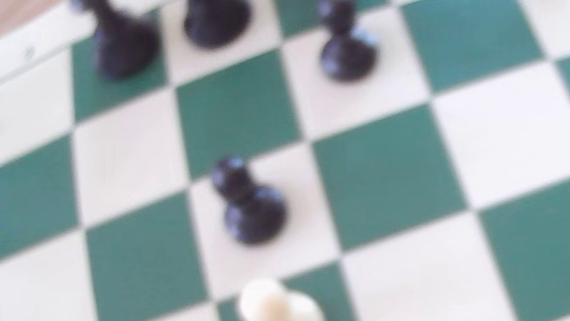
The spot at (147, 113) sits 24.9 cm from the camera.
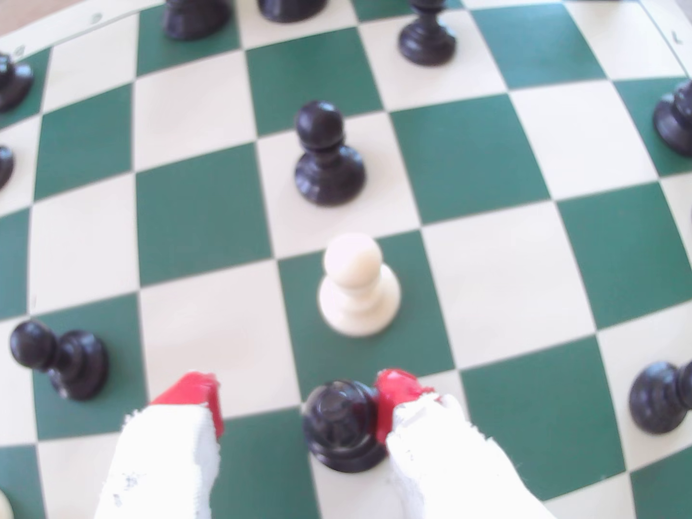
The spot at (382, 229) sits 15.0 cm from the camera.
